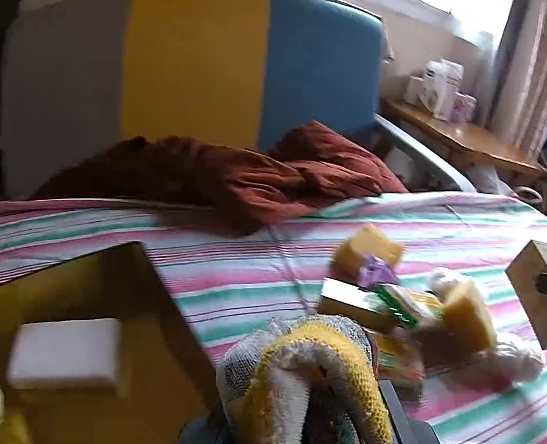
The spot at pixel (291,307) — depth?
33.2 cm
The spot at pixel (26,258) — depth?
34.8 cm
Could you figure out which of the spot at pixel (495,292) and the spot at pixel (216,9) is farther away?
the spot at pixel (216,9)
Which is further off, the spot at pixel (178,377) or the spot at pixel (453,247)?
the spot at pixel (453,247)
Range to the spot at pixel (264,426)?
7.3 cm
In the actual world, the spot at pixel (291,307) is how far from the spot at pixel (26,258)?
31.5 cm
